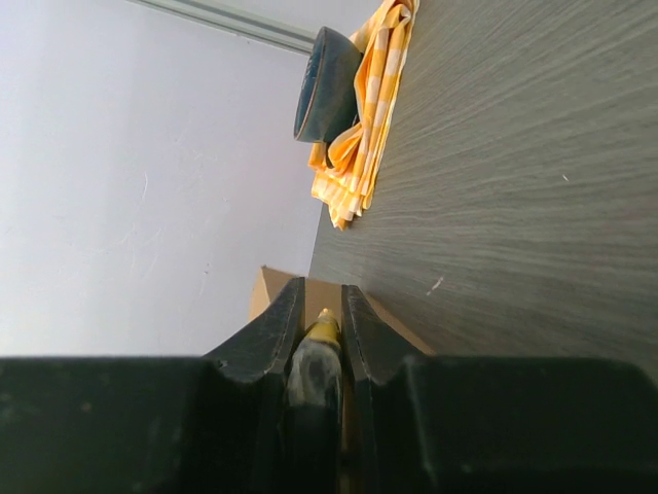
Input: How far is the point at x=409, y=31 from me, looking through this camera? Tell me briefly.
Output: Roughly 0.403 meters.
Input: Which of the point at x=218, y=171 or the point at x=343, y=327 is the shorter distance from the camera? Answer in a sentence.
Output: It looks like the point at x=343, y=327 is nearer.
Input: depth check: the point at x=368, y=127 vs the point at x=155, y=280, which is farther
Tell me briefly.
Output: The point at x=155, y=280, by depth.
Input: Compute the depth of the point at x=379, y=291 in camera coordinates. Tell me briefly.
Output: Roughly 0.355 meters.
